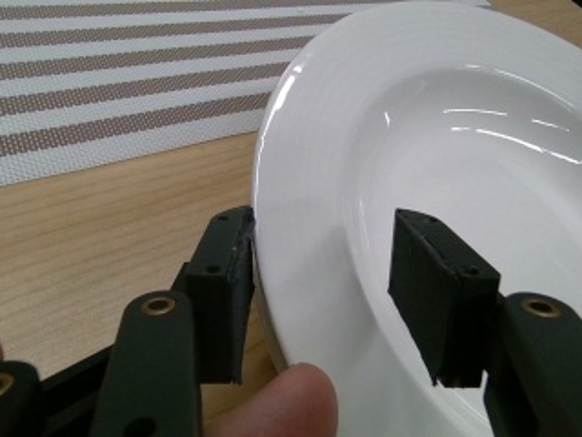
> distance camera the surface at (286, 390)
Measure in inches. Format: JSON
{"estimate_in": 2.9}
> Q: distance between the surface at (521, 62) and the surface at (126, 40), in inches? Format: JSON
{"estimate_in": 7.8}
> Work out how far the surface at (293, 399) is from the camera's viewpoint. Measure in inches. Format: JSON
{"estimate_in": 2.8}
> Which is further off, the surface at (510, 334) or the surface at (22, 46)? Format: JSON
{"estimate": "surface at (22, 46)"}
